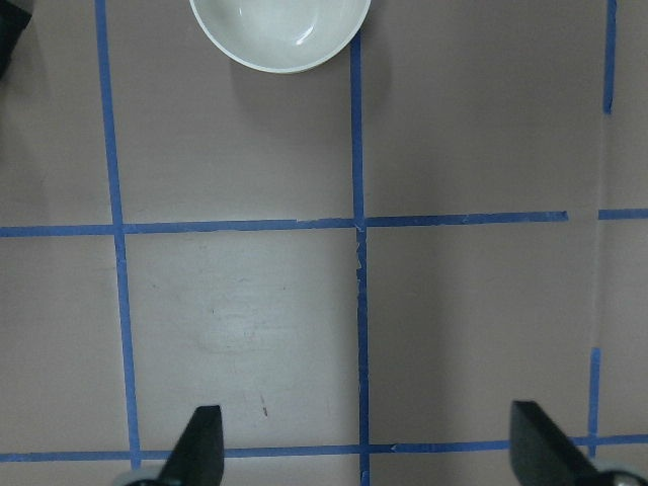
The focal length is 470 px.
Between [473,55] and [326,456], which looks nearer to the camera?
[473,55]

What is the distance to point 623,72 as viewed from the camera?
452mm

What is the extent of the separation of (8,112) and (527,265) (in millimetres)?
532

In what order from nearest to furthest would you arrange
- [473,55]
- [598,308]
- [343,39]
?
[343,39]
[473,55]
[598,308]

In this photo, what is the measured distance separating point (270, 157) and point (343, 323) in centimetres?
18.2

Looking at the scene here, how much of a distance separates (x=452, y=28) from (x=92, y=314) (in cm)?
45.3

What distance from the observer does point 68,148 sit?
457 millimetres

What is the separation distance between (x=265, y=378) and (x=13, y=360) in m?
0.260

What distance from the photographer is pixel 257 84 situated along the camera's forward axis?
45.3cm

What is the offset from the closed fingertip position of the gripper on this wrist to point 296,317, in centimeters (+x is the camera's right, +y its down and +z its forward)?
(-4.4, 1.7, 31.9)

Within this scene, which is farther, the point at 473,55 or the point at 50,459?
the point at 50,459

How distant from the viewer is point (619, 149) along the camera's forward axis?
46.0cm

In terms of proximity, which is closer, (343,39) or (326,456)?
(343,39)

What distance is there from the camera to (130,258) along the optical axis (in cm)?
47.1

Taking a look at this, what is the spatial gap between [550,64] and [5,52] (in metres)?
0.515

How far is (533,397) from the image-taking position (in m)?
0.491

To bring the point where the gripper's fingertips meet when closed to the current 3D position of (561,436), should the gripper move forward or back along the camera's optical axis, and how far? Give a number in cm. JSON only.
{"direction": "back", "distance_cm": 3.9}

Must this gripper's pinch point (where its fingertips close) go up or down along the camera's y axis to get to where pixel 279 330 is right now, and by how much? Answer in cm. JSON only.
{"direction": "down", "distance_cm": 3.0}

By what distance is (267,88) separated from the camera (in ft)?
1.487

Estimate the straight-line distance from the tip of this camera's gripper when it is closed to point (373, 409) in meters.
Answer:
0.352

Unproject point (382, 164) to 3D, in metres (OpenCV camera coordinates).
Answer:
(0.055, -0.079, 0.461)

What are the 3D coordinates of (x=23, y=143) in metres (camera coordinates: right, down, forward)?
(-0.295, -0.099, 0.456)

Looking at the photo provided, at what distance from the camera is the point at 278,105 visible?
0.455 metres

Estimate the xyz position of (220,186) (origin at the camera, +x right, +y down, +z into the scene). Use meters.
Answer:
(-0.105, -0.057, 0.463)

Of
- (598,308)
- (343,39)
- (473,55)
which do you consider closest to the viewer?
(343,39)

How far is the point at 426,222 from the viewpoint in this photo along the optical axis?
0.468m

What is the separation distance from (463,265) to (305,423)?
232 millimetres
